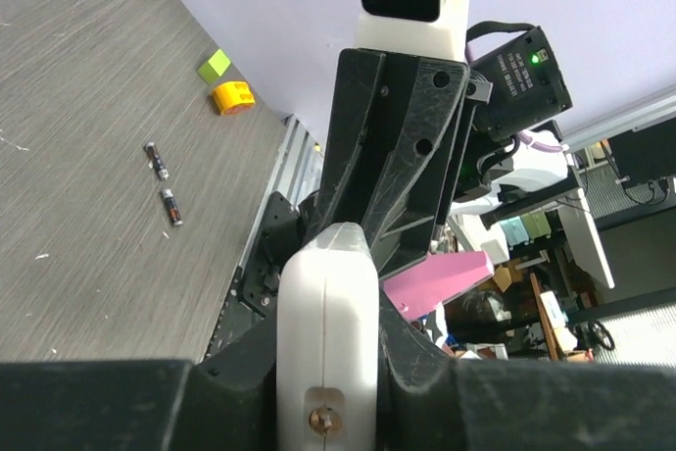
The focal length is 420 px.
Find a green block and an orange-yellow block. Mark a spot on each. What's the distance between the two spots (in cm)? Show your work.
Green block: at (212, 69), depth ≈ 58.8 cm
Orange-yellow block: at (232, 95), depth ≈ 58.5 cm
Offset across the image ≈ 4.9 cm
Depth offset = 58.8 − 58.5 = 0.3 cm
Straight-line distance = √(offset across the image² + depth offset²) = √(4.9² + 0.3²) = 4.9 cm
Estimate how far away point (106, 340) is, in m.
0.359
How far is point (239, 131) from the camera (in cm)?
63.0
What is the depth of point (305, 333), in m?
0.068
